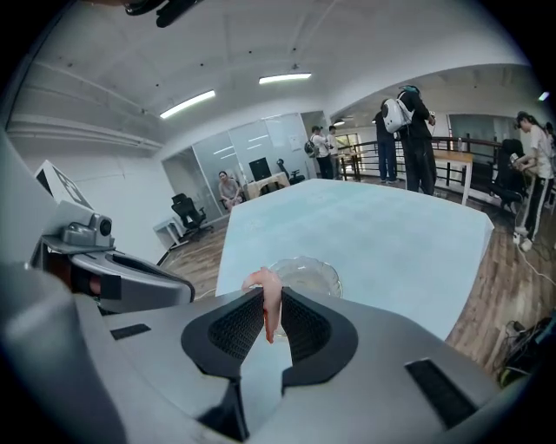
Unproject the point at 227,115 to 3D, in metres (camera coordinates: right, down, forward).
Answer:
(-1.279, -2.764, 2.694)

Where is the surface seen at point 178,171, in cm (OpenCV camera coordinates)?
(-272.3, -144.7, 299.9)

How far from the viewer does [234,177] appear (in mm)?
3355

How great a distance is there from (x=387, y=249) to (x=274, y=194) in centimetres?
86.9

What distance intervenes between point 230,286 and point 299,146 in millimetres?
3957

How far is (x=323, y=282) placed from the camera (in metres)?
0.208

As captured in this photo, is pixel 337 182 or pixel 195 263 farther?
pixel 195 263

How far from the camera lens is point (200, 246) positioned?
2366 millimetres

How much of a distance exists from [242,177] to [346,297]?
3.645m

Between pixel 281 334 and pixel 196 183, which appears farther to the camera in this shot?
pixel 196 183

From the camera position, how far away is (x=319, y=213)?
1.582ft

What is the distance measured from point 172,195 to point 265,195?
359.8cm

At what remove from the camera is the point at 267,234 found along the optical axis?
0.463m

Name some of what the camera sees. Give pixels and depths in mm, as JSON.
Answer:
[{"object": "table", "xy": [382, 225], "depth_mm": 299}]

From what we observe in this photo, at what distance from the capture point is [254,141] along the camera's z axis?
10.231ft

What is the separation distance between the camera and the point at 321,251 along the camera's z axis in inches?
11.90

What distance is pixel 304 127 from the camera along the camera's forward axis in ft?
10.636

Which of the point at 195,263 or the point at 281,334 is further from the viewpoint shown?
the point at 195,263
